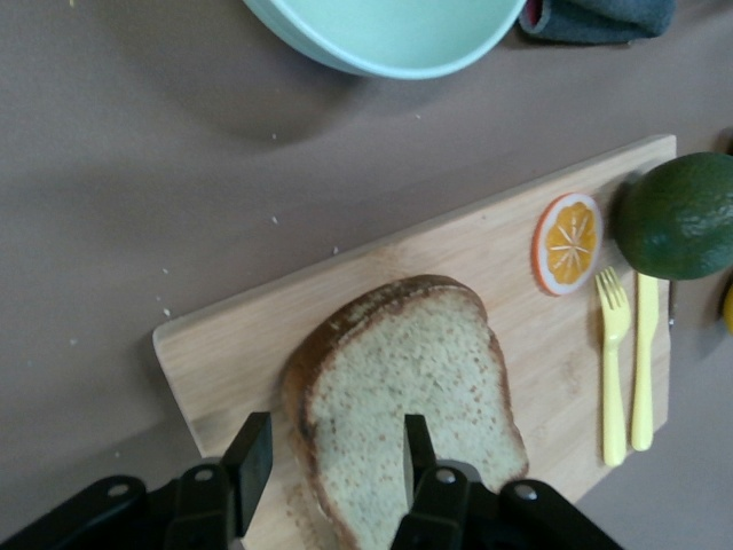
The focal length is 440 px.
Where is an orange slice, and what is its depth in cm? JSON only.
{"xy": [568, 242], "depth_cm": 24.8}
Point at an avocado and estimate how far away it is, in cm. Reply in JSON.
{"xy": [682, 215], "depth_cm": 22.6}
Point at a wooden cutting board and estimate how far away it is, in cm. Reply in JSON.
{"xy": [344, 298], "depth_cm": 19.1}
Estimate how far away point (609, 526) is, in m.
0.383
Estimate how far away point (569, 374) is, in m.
0.283
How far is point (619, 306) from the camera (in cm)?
27.6
